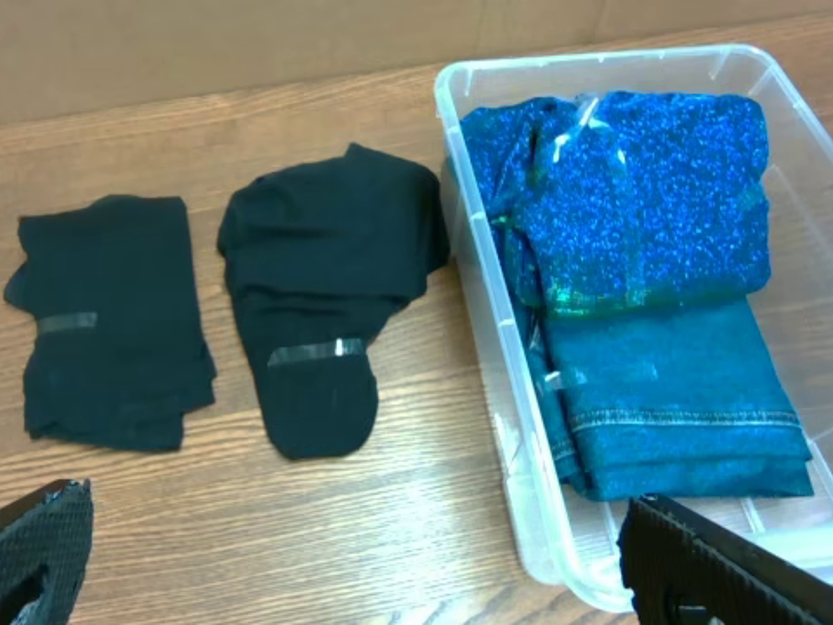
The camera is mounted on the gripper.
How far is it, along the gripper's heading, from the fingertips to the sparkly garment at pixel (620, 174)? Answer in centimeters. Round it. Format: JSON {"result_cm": 32}
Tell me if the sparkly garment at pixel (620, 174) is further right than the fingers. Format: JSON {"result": true}
